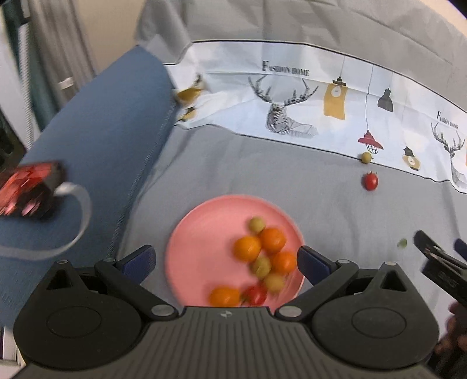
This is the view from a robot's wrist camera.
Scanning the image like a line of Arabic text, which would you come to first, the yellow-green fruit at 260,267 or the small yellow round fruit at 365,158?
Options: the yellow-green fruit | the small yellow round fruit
the small yellow round fruit
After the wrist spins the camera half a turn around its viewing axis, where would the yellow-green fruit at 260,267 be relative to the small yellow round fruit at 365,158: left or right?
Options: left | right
right
